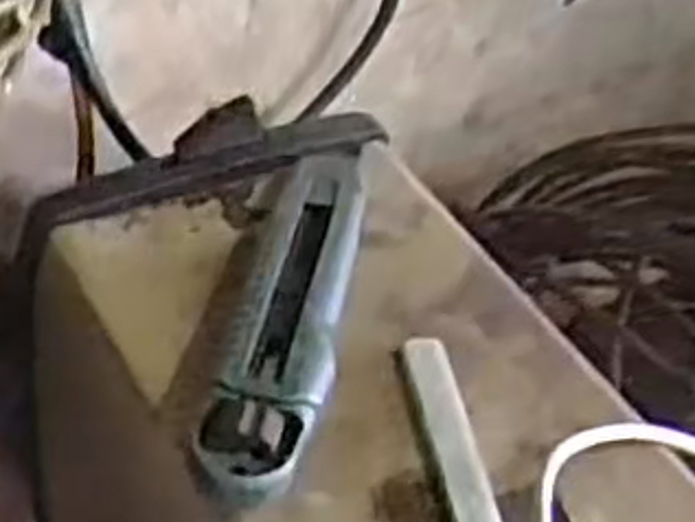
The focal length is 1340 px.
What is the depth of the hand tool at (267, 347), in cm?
39.7
